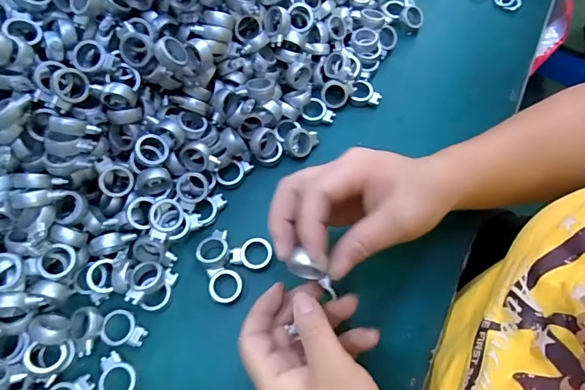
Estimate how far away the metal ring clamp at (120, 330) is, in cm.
30.8
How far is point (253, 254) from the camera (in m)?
0.332
